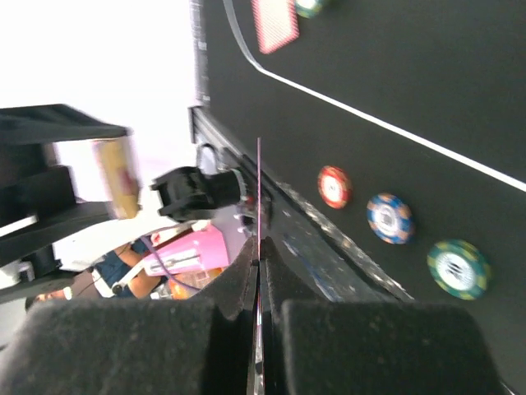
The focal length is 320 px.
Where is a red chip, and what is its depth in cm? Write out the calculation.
Location: (334, 187)
Opposite edges: (334, 167), (334, 207)
Apparent size = 207 − 167 = 40 px
Real size ≈ 4.1 cm
Distance from the camera = focal length × real size / apparent size = 320 × 4.1 / 40 = 32.8 cm
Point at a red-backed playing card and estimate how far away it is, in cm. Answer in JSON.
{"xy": [274, 16], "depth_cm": 35.8}
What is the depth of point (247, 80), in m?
0.471
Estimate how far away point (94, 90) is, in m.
0.666
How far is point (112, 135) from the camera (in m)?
0.258
